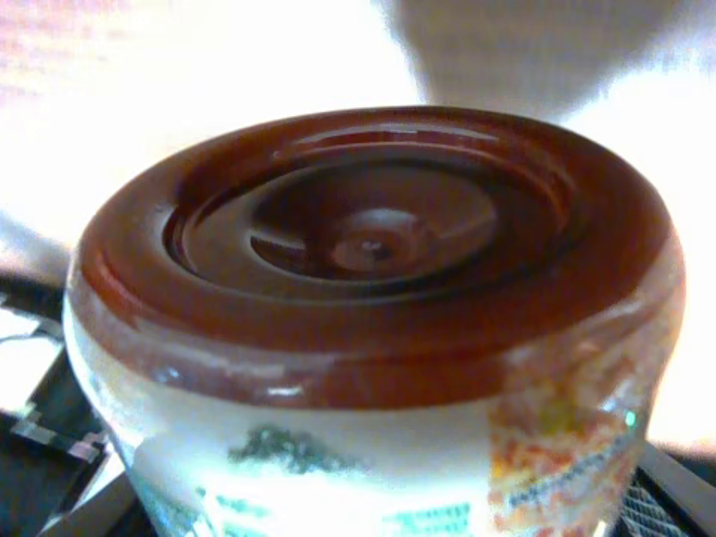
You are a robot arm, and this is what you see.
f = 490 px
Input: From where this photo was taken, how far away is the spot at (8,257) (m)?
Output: 0.379 m from the camera.
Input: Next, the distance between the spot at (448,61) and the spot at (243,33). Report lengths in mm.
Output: My estimate is 49 mm.
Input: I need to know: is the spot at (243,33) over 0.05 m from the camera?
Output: yes
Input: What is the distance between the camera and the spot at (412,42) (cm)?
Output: It's roughly 10.0 cm from the lens.
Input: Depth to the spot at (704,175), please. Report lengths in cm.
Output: Its depth is about 10.1 cm.
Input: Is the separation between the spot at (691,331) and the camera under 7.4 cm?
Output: no
